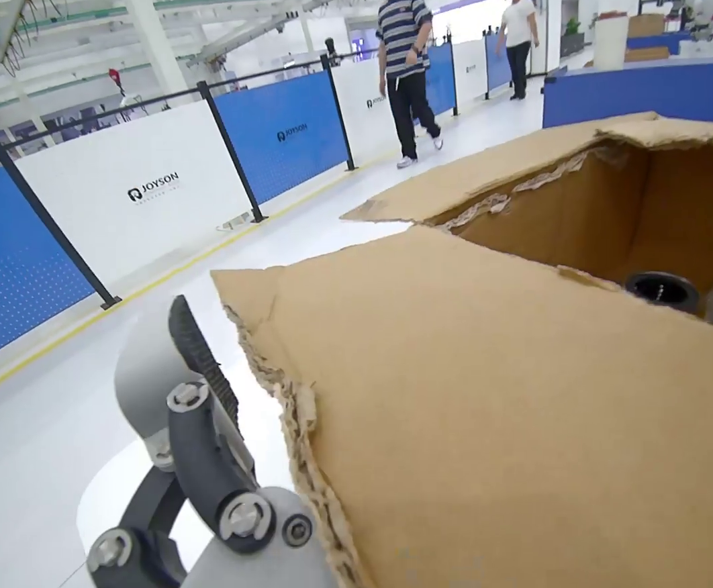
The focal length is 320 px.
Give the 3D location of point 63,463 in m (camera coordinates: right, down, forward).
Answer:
(-1.172, 0.672, 1.193)

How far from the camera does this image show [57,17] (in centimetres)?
501.3

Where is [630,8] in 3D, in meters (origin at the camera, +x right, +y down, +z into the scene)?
(6.886, -7.234, 7.416)

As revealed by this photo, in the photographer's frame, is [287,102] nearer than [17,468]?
No

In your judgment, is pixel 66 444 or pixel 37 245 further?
pixel 37 245

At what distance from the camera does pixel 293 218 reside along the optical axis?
2.89 m

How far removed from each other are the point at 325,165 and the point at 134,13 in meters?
1.83

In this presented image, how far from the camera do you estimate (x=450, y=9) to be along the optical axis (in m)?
6.83

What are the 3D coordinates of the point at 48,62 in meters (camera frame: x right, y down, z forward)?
(-5.935, -4.474, 5.858)

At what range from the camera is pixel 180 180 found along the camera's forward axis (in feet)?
8.28

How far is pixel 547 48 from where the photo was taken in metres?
6.59

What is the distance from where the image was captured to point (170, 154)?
7.973 ft

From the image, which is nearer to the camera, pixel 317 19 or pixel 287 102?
pixel 287 102

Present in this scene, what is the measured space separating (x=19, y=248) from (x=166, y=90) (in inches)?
59.18

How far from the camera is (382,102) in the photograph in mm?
3647

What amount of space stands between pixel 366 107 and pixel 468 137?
1.26m

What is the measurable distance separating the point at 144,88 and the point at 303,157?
6.49 m

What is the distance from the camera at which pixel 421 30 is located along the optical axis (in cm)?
289.9

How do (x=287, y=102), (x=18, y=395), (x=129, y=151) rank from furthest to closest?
(x=287, y=102) → (x=129, y=151) → (x=18, y=395)

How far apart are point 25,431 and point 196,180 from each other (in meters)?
1.98

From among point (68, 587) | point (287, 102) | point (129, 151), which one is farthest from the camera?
point (287, 102)

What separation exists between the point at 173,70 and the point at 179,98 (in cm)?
18.9

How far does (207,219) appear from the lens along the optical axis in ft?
9.00
